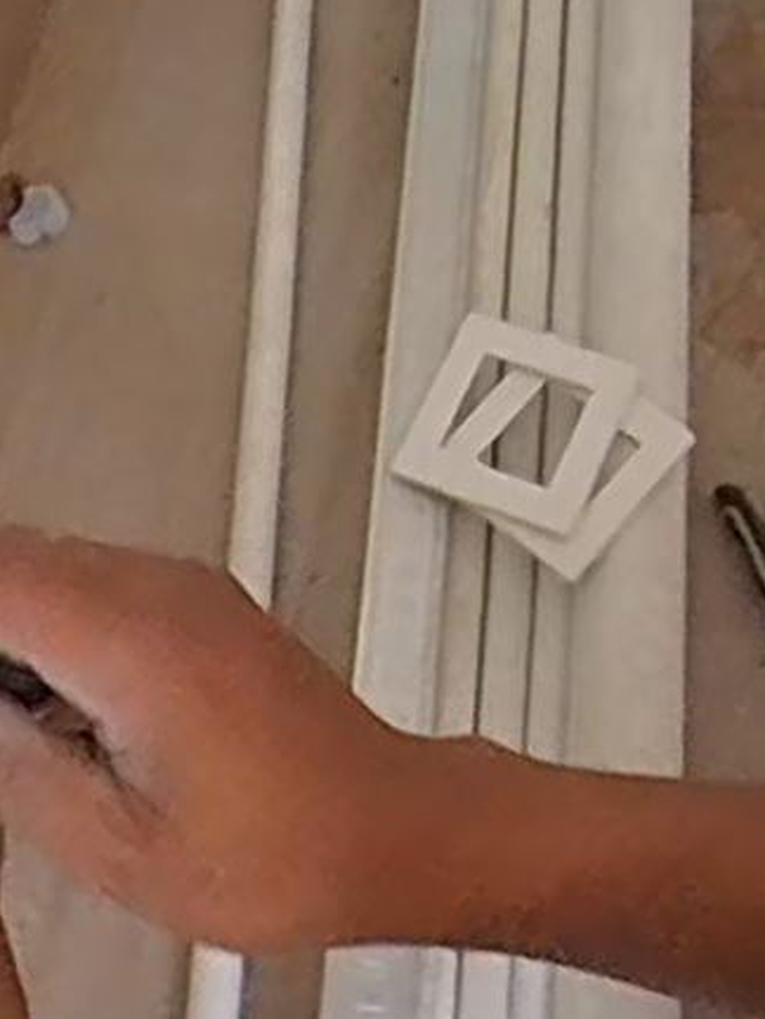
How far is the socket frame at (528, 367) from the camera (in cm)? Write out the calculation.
Edge pixels: (430, 387), (606, 461)
True size: about 8.5 cm
Apparent size = sqrt((606 - 430)^2 + (461 - 387)^2) = 191 px
Focal length: about 1470 px
Distance = focal length * true size / apparent size = 1470 * 8.5 / 191 = 65.4 cm
